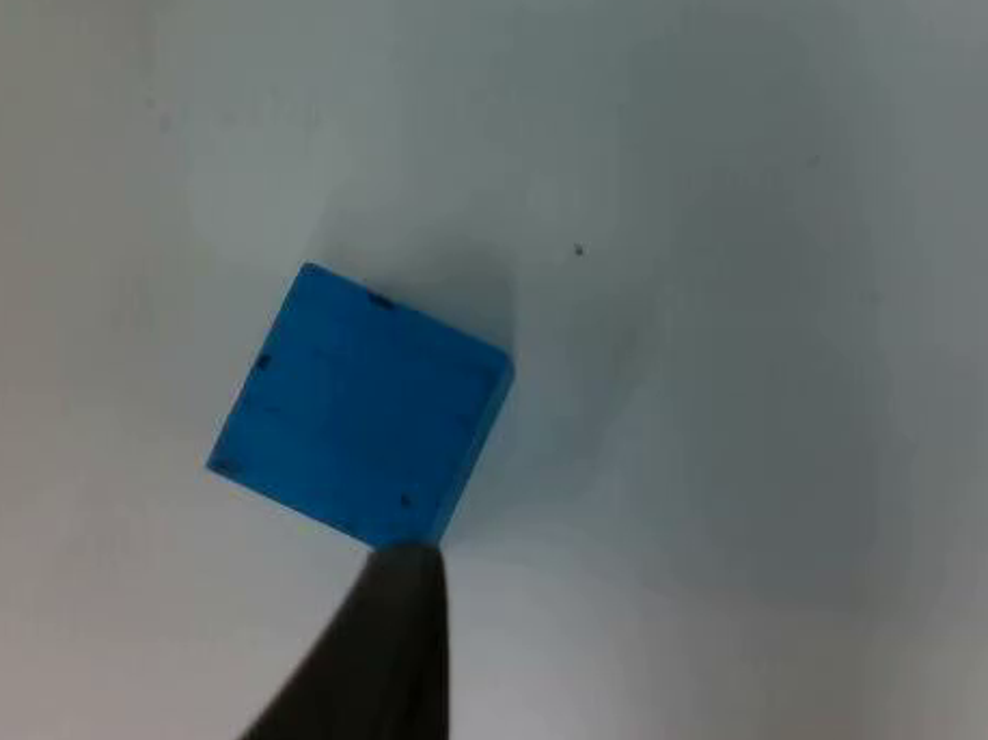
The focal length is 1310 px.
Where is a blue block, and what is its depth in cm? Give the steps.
Position in the image: (359, 423)
Edges: (256, 363), (472, 465)
Size in pixels = √((472 − 256)² + (465 − 363)²) = 239 px
Physical size ≈ 5.2 cm
Depth = focal length × physical size ÷ size in pixels = 1310 × 5.2 ÷ 239 = 28.5 cm
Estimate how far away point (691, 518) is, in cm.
32.2
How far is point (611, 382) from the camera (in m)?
0.328
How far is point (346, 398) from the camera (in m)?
0.281
